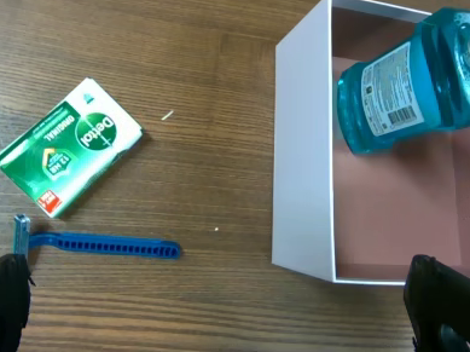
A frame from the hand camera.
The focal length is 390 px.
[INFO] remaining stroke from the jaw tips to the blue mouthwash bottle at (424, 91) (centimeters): 17.1
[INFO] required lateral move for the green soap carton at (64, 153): left
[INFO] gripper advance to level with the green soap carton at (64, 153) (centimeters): 16.2
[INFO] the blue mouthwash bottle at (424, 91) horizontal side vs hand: right
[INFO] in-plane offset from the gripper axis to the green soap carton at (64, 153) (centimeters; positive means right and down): [-10.4, 5.5]
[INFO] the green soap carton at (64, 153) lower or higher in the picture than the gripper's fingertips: higher
